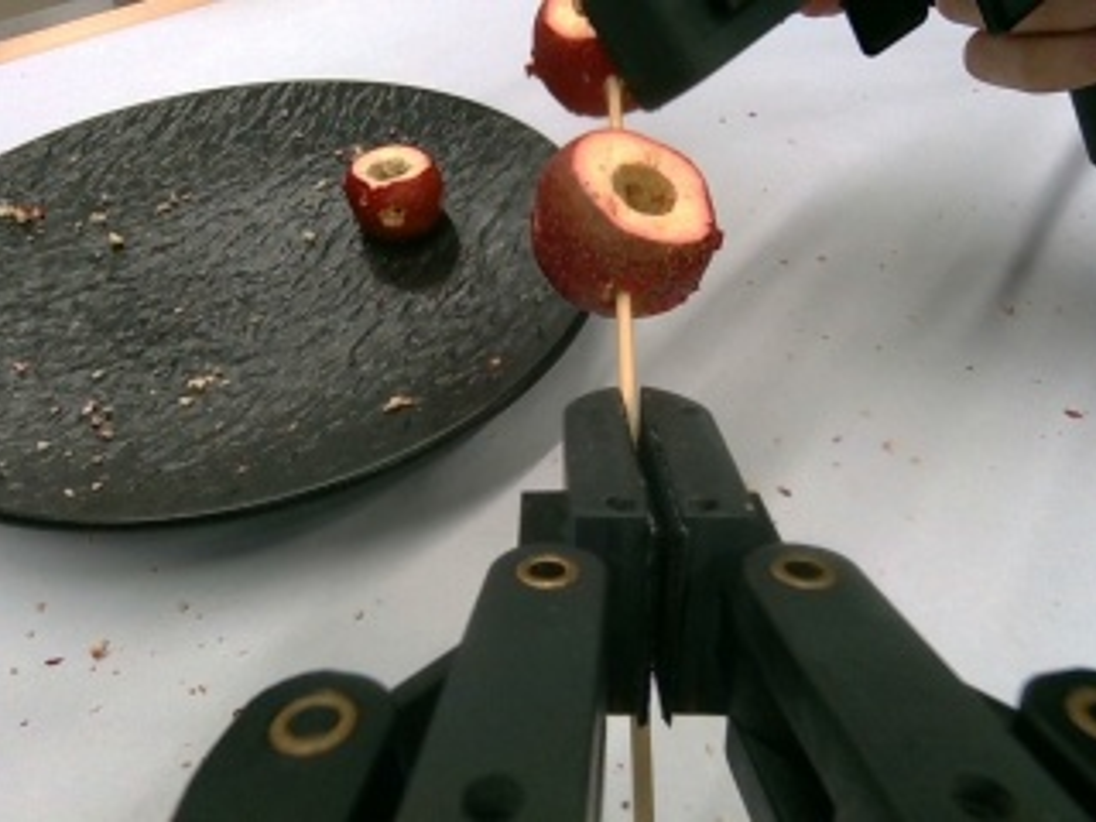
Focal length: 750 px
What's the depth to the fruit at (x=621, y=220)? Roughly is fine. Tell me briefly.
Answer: Its depth is about 10 cm.
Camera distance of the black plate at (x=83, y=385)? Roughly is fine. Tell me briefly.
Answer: It's 19 cm away.
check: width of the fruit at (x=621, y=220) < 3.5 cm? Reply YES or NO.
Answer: YES
